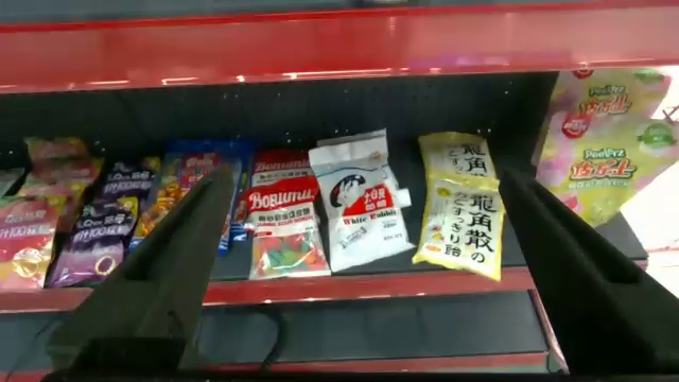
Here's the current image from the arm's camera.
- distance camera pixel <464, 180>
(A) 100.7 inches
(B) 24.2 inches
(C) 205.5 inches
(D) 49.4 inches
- B
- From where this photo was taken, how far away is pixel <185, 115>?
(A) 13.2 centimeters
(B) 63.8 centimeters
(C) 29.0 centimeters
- B
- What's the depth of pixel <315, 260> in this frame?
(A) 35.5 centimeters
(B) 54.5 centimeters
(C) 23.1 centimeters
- B
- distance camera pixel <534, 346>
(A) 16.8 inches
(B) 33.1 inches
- B
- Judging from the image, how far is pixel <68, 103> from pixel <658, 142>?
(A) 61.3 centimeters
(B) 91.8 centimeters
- B
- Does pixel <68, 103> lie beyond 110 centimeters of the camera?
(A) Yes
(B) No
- B
